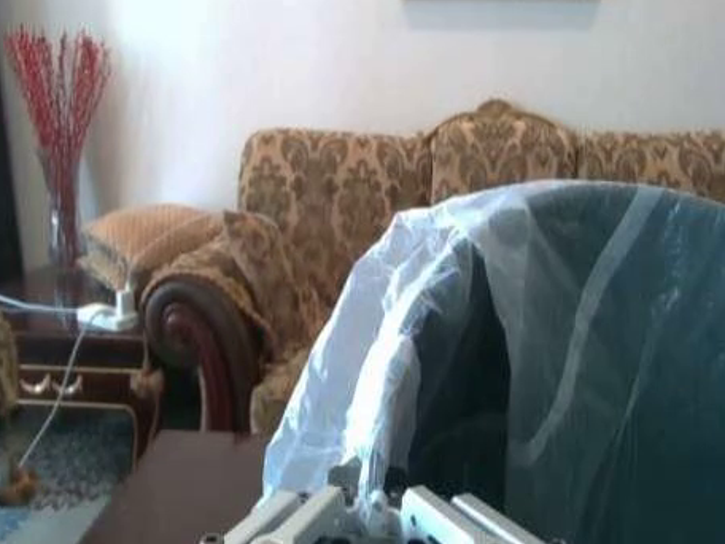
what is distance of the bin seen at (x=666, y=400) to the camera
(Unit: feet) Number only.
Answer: 0.8
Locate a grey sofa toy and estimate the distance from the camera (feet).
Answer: not in frame
